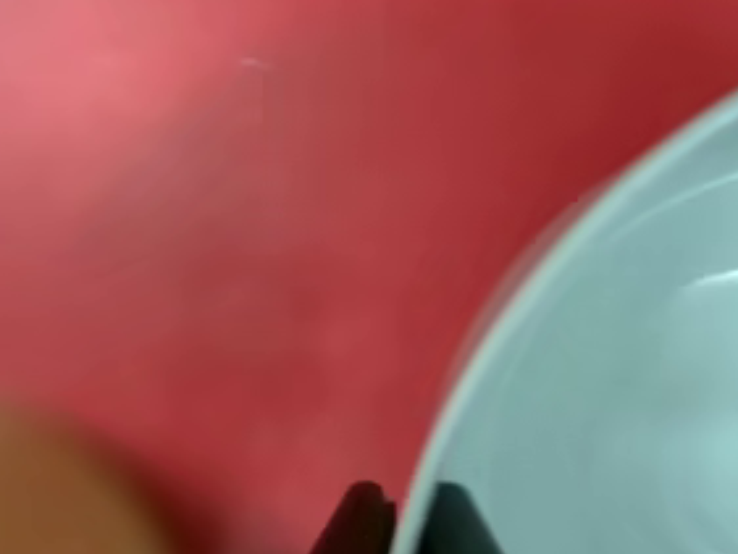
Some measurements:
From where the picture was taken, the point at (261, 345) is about 13.7 cm away.
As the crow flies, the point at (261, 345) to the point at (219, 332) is 0.7 cm.
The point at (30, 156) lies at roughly 13.6 cm from the camera.
